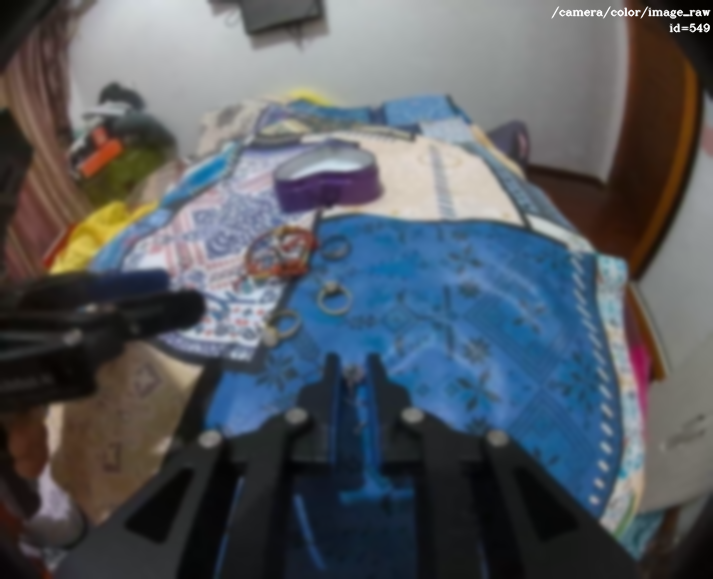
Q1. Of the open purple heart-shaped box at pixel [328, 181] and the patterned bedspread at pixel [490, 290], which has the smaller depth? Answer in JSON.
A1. {"value": "patterned bedspread"}

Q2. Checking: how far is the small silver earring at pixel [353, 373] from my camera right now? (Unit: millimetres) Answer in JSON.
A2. {"value_mm": 122}

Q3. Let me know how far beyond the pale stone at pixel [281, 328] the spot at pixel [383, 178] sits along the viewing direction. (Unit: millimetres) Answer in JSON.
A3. {"value_mm": 124}

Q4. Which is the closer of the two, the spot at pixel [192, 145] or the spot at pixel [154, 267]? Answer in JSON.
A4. {"value": "spot at pixel [154, 267]"}

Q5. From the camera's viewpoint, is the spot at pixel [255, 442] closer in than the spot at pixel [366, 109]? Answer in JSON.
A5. {"value": true}

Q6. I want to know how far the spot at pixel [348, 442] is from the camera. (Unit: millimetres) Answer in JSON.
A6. {"value_mm": 102}

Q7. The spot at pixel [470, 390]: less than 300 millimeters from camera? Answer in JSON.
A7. {"value": true}

